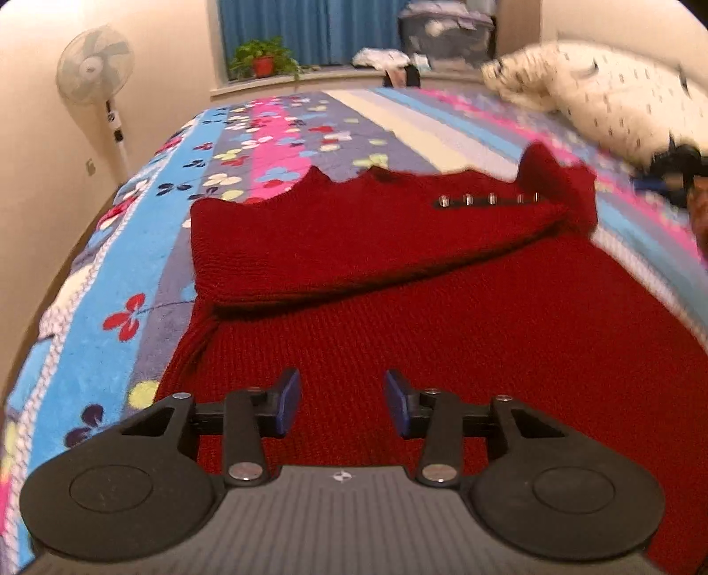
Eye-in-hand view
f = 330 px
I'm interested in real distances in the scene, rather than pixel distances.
Next, the distance between the spot at pixel (x=389, y=351) and the spot at pixel (x=272, y=417). Reply in plain English.
About 15.5 centimetres, straight-line.
Let me know the depth of the spot at pixel (x=167, y=190). Reply in plain English.
Its depth is about 51.4 centimetres.
In this picture, how far from the camera is the spot at pixel (x=195, y=96)? Reply in plain English.
I'd say 152.8 centimetres.
Need depth of the spot at pixel (x=428, y=110) from the camera. Reply in plain English.
About 94.8 centimetres from the camera.
